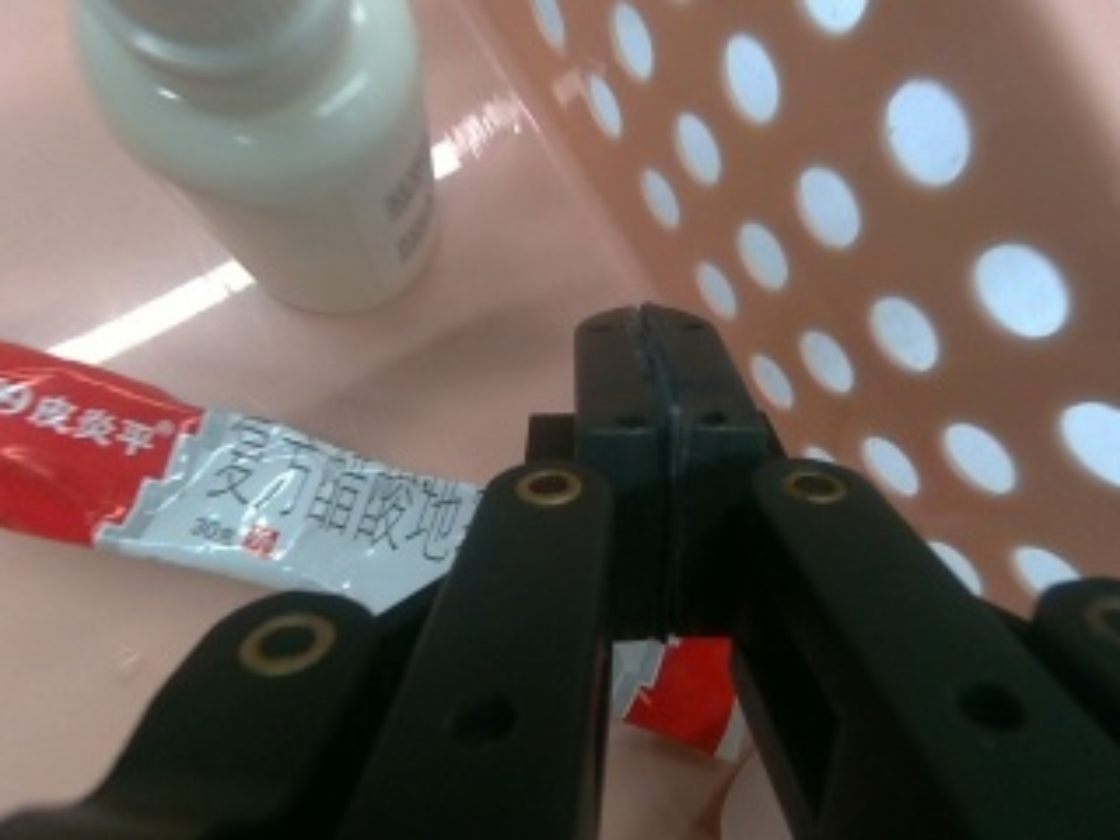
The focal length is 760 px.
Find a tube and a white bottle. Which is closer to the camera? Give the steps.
Tube: pixel (54, 446), depth ≈ 9.4 cm
White bottle: pixel (257, 92), depth ≈ 6.3 cm
Compare the depths: 6.3 < 9.4
Closer: white bottle
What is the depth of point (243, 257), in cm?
10.3
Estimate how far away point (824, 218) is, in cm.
7.9
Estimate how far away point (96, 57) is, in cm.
6.6
